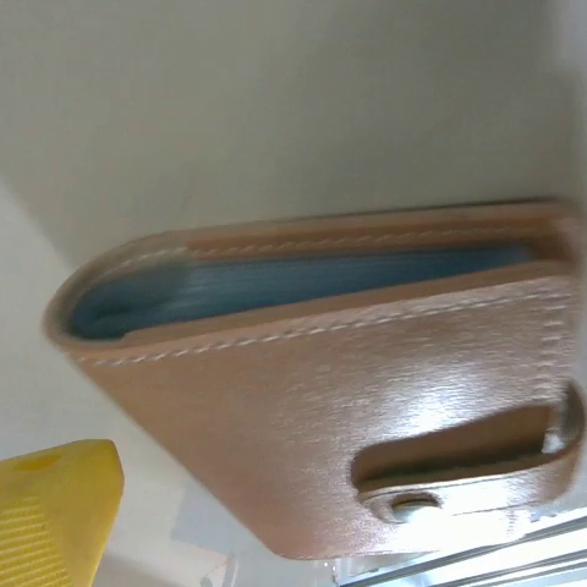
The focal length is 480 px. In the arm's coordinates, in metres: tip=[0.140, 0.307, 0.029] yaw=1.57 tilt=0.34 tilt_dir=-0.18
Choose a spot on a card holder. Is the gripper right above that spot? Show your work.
Card holder: pixel (352, 376)
Where the gripper would land: (359, 465)
Offset right in the image ~ -0.001 m
Offset up in the image ~ 0.033 m
Image right, in the arm's axes = (cos(yaw), sin(yaw)) = (cos(1.57), sin(1.57)) = (0.001, 1.000)
Image up, in the arm's axes = (-sin(yaw), cos(yaw)) = (-1.000, 0.001)
Move = offset right * image right + offset up * image up = -0.001 * (0.001, 1.000) + 0.033 * (-1.000, 0.001) = (-0.033, -0.001) m
New position = tip + move = (0.140, 0.307) + (-0.033, -0.001) = (0.107, 0.306) m
Distance to move = sqrt((-0.033)**2 + (-0.001)**2) = 0.033 m
Lined up (within 0.02 m)? 0.033 >= 0.02, so no
